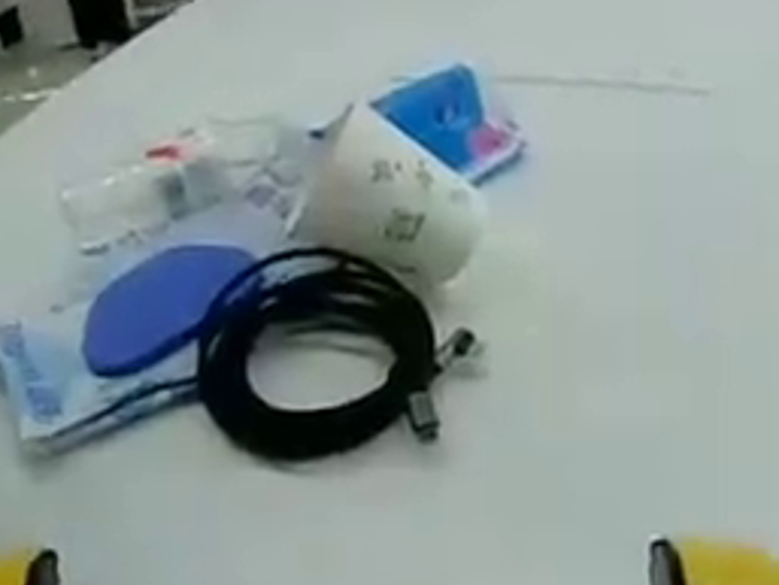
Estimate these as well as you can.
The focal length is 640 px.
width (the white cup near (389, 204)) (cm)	5.7
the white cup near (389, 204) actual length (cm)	8.3
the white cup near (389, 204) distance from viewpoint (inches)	11.3
